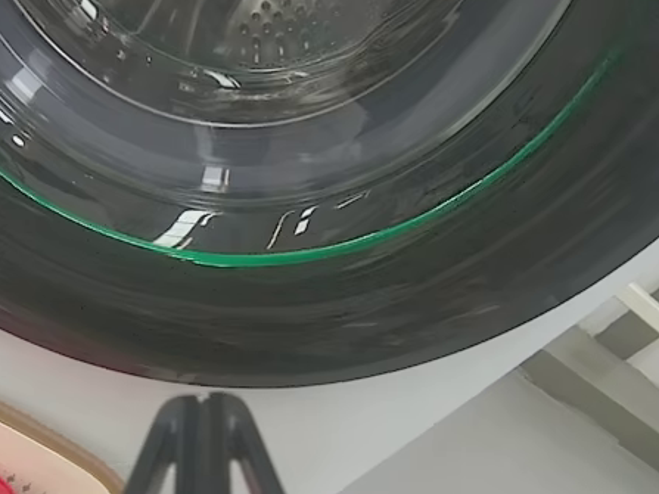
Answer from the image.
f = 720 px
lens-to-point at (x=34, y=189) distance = 0.390 m.
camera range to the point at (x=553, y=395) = 1.607 m.
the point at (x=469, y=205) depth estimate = 0.402 m.
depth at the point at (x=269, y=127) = 0.423 m.
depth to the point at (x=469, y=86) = 0.399 m.
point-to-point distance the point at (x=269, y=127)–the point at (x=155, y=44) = 0.078 m.
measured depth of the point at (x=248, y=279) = 0.410 m.
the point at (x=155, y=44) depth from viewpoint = 0.405 m.
